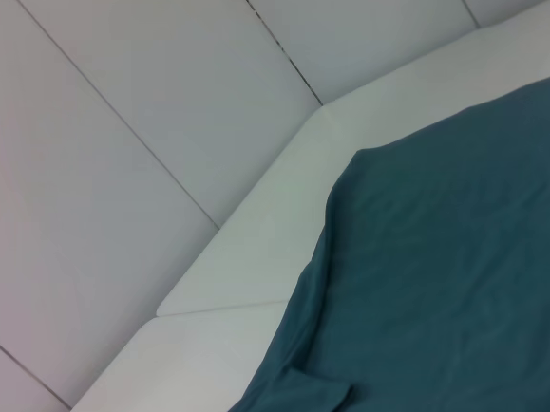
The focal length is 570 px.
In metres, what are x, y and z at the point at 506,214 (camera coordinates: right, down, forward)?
(0.205, 0.007, 0.511)

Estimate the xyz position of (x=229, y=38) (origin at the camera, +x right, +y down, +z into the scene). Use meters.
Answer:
(-0.089, -0.330, 1.138)

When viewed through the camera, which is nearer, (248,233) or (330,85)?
(248,233)

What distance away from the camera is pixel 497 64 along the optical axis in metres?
0.796

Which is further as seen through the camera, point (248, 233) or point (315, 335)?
point (248, 233)

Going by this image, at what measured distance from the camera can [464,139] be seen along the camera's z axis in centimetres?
67.9

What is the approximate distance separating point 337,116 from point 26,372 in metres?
0.691

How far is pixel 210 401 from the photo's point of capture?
0.596 meters

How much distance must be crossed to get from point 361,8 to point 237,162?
36.5 cm

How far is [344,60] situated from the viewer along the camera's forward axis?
1.144m

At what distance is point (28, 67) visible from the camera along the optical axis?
2.963ft

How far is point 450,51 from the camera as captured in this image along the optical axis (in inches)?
38.16

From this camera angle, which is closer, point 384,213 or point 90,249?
point 384,213

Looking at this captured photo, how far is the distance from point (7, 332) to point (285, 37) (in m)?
0.748

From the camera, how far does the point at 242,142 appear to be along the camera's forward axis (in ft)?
3.722

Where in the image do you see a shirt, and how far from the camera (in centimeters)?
[445,264], 51.2 centimeters

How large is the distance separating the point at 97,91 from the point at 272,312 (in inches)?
20.80

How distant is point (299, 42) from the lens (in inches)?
46.02
